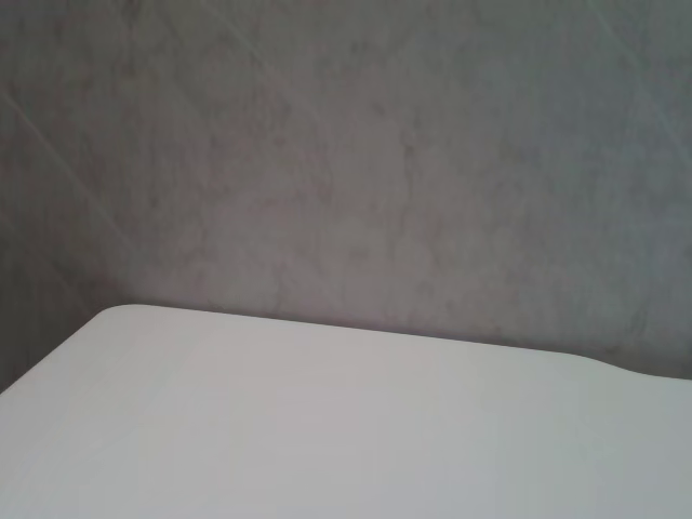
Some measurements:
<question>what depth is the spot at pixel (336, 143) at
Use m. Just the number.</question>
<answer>0.523</answer>
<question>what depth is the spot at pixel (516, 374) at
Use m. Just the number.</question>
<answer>0.511</answer>
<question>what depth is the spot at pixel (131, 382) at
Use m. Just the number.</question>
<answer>0.461</answer>
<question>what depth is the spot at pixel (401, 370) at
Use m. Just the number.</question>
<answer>0.507</answer>
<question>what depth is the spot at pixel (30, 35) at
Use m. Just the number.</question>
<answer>0.519</answer>
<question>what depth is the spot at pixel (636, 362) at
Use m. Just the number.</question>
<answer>0.563</answer>
